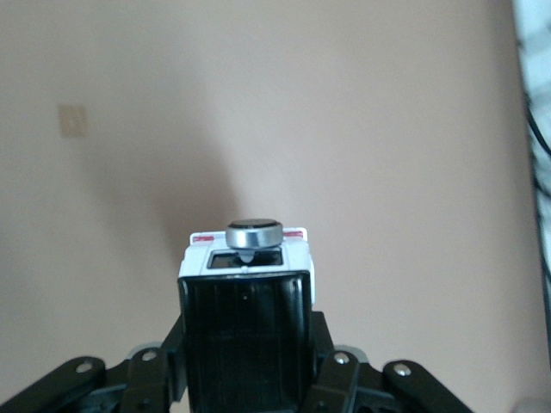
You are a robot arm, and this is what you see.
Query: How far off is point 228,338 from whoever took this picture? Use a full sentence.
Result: The camera is separated from point 228,338 by 114 millimeters.
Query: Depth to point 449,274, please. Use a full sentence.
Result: Point 449,274 is at a depth of 381 millimeters.
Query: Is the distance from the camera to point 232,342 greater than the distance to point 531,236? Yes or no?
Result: no
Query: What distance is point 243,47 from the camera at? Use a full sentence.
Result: Along the camera's viewing axis, point 243,47 is 312 millimeters out.
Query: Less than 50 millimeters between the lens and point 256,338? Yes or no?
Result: no
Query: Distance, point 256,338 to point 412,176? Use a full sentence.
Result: The direct distance between point 256,338 and point 412,176 works out to 297 millimeters.
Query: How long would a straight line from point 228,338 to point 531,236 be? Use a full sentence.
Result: The Euclidean distance from point 228,338 to point 531,236 measures 419 millimeters.
